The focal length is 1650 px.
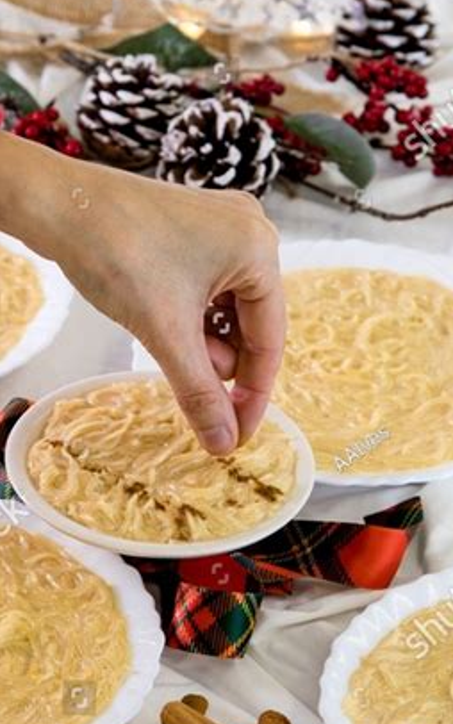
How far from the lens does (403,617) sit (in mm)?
2104

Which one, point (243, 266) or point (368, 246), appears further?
point (368, 246)

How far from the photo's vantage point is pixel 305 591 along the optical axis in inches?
87.9

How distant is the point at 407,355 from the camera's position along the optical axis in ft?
8.71

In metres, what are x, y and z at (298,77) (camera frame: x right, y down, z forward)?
(0.15, -0.61, 3.54)

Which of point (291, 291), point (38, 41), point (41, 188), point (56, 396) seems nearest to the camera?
point (41, 188)

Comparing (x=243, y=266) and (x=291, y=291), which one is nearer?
(x=243, y=266)

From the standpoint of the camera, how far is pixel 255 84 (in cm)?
325

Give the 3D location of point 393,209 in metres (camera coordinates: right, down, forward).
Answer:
(0.32, -0.29, 3.15)

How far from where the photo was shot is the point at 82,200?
1917mm

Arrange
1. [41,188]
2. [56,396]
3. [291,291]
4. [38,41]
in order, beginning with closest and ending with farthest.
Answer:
1. [41,188]
2. [56,396]
3. [291,291]
4. [38,41]

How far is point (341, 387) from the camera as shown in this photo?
2.57 m

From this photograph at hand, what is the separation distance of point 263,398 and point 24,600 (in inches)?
15.7

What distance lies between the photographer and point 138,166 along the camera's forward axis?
321 centimetres

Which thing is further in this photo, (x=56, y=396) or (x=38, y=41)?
(x=38, y=41)

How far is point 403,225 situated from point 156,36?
0.73m

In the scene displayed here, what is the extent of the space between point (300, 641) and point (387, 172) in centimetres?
135

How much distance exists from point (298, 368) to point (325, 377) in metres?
0.05

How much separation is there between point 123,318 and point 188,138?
3.61 ft

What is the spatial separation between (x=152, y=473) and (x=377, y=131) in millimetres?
1362

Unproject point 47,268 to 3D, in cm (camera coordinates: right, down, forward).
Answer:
(-30, -16, 280)

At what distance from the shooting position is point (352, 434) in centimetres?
244

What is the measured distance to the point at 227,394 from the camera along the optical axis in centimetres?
200
